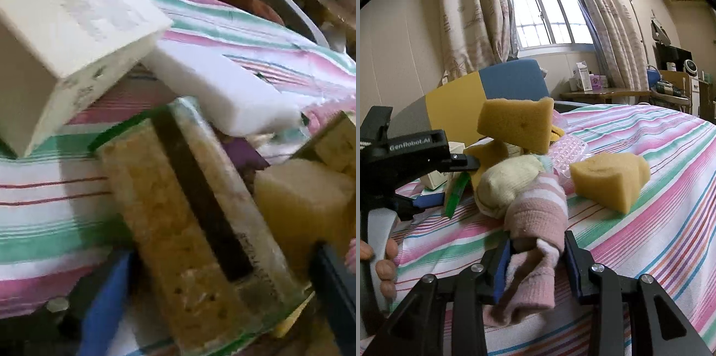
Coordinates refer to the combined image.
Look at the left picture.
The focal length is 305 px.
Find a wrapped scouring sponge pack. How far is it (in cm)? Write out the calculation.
Location: (190, 222)
Edge pixels: (139, 253), (254, 202)
Apparent span = sqrt((254 - 139)^2 + (253 - 202)^2) = 126 px
Physical span ≈ 4.7 cm
Depth = focal length * physical span / apparent span = 305 * 4.7 / 126 = 11.4 cm
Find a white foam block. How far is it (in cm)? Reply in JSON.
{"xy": [225, 85], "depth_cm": 14.4}
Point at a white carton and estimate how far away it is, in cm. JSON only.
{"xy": [56, 49], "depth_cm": 8.6}
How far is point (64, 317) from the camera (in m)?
0.07
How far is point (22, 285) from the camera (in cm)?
8.3
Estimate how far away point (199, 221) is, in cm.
10.8
